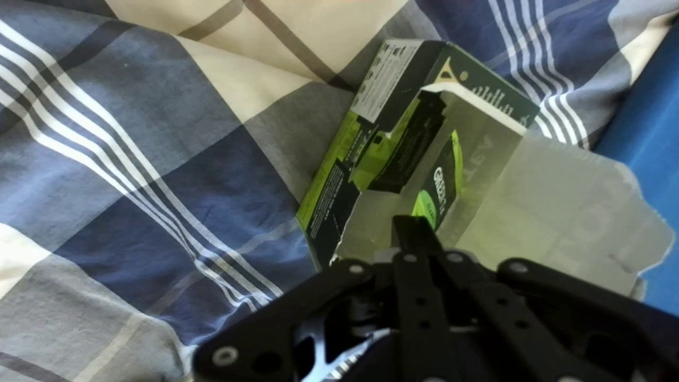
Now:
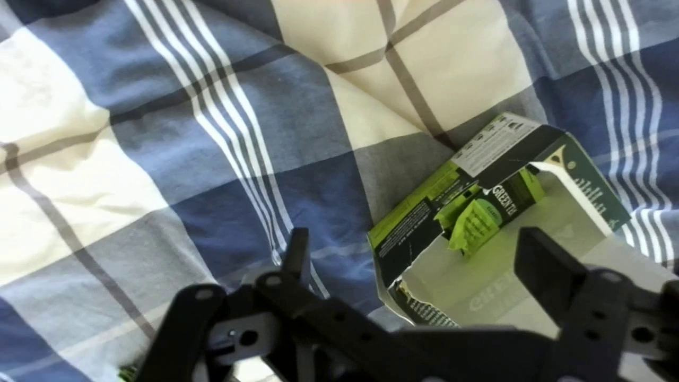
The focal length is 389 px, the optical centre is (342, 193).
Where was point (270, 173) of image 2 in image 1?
[157, 177]
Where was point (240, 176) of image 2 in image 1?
[124, 192]
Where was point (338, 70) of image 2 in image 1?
[196, 35]
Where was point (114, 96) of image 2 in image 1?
out of view
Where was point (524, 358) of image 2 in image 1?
on the gripper
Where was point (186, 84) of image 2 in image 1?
[8, 102]
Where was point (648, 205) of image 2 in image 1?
[553, 91]
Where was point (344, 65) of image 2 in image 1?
[201, 27]
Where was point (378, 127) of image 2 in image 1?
[262, 89]
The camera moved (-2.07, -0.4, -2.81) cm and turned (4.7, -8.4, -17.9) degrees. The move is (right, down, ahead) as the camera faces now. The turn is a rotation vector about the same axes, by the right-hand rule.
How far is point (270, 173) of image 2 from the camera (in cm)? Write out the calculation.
In image 1: (157, 177)
Lens distortion: small
Corrected for the turn = (157, 177) rotated by (-4.7, 8.4, 17.9) degrees = (231, 164)
Disparity in x = 231 - 270 = -39 px
Pixels from centre = 231 - 342 = -111 px
Depth = (focal length · move right - pixels from centre · move ahead) / disparity = (389 · (-2.07) - (-111) · (-2.81)) / (-39) = (-805.23 - 311.91) / (-39) = -1117.14 / (-39) = 28.6 cm
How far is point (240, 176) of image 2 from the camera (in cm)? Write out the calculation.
In image 1: (124, 192)
Lens distortion: small
Corrected for the turn = (124, 192) rotated by (-4.7, 8.4, 17.9) degrees = (199, 169)
Disparity in x = 199 - 240 = -41 px
Pixels from centre = 199 - 342 = -143 px
Depth = (focal length · move right - pixels from centre · move ahead) / disparity = (389 · (-2.07) - (-143) · (-2.81)) / (-41) = (-805.23 - 401.83) / (-41) = -1207.06 / (-41) = 29.4 cm
